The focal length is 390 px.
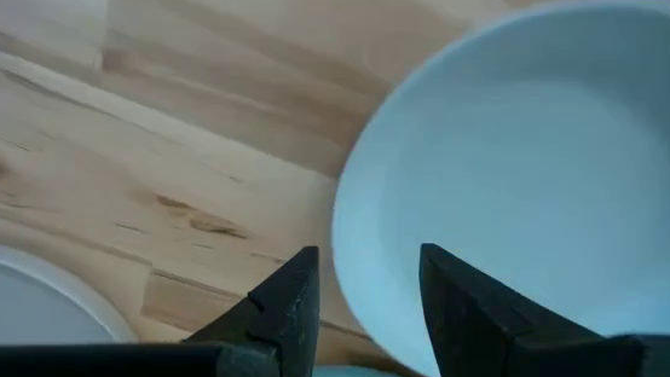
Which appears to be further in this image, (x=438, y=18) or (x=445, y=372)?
(x=438, y=18)

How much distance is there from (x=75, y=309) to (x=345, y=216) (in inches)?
7.29

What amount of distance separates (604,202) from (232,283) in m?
0.200

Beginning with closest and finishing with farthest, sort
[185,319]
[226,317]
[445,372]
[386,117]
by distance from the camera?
[226,317], [445,372], [386,117], [185,319]

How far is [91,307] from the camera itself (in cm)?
22.6

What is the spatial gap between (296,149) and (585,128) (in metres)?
0.134

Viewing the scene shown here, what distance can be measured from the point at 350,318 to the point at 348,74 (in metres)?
0.139

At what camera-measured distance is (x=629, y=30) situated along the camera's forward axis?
149 mm

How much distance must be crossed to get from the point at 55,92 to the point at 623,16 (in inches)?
9.68

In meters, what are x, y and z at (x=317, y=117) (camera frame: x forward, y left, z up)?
(0.186, 0.008, 0.033)

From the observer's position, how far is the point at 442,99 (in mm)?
167

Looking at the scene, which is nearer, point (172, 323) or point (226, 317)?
point (226, 317)

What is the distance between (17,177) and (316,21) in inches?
7.03

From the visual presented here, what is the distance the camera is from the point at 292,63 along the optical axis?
177 millimetres

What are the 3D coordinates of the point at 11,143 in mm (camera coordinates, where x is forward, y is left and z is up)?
(200, 167, 23)

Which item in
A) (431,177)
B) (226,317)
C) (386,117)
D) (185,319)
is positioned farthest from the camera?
(185,319)

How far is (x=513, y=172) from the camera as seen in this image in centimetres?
18.9

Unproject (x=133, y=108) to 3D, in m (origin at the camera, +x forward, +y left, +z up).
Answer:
(0.189, 0.097, 0.039)

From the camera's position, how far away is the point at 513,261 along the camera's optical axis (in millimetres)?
207

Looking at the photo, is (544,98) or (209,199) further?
(209,199)

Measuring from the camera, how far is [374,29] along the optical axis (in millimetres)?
170

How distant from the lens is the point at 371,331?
19.8 centimetres

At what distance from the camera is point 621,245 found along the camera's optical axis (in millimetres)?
197
